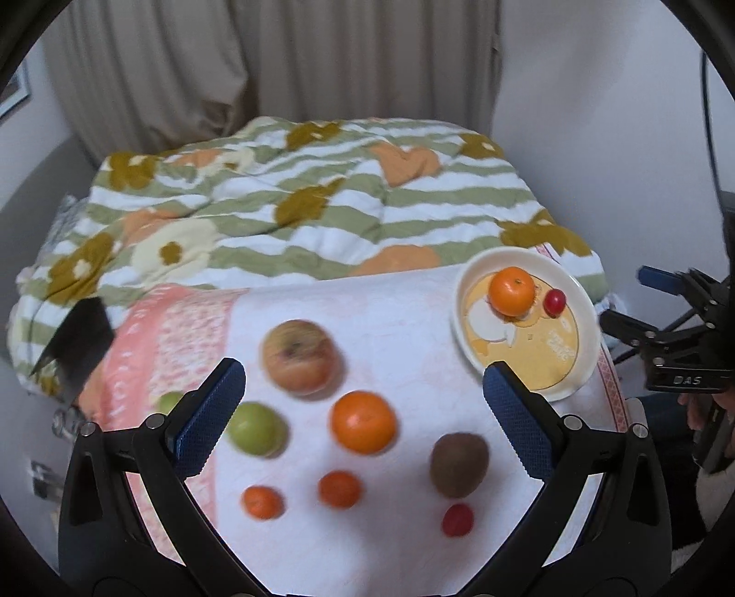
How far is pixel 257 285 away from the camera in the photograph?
56.2 cm

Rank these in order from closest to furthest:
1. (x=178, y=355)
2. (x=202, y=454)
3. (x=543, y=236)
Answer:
(x=202, y=454), (x=178, y=355), (x=543, y=236)

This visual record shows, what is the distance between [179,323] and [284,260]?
278mm

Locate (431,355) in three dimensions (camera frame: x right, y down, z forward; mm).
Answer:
(70, 79, 289)

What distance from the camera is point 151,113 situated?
82.5 cm

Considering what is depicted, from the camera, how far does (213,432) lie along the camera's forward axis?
0.074m

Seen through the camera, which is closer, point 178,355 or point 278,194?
point 178,355

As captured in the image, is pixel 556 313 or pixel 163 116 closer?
pixel 556 313

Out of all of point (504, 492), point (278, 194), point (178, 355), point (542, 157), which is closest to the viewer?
point (504, 492)

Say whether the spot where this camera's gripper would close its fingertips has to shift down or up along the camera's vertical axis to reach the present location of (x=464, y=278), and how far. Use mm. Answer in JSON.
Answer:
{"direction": "up", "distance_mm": 37}

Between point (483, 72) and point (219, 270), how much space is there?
1317mm

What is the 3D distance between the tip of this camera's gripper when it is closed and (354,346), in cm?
17.1

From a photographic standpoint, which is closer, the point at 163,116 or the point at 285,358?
the point at 285,358

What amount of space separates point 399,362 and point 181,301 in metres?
0.308

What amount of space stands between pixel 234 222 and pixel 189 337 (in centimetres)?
45.5

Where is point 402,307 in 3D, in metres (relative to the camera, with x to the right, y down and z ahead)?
(0.042, 0.030, 0.327)

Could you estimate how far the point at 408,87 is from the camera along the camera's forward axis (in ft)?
3.588

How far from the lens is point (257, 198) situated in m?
0.734

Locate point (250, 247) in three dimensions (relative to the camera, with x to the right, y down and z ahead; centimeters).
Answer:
(-28.2, -8.3, 64.7)

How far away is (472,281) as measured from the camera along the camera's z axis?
1.073 ft

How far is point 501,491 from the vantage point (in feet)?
0.635

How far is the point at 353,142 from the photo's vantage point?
3.048 ft

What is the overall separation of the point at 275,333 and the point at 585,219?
94.5 cm

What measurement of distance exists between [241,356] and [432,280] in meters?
0.250

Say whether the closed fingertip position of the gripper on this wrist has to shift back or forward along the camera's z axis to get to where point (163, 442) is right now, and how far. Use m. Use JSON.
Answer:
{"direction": "back", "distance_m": 0.077}

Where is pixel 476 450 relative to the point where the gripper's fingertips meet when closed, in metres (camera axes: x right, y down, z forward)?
(0.093, 0.107, 0.062)

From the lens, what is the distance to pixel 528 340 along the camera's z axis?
286mm
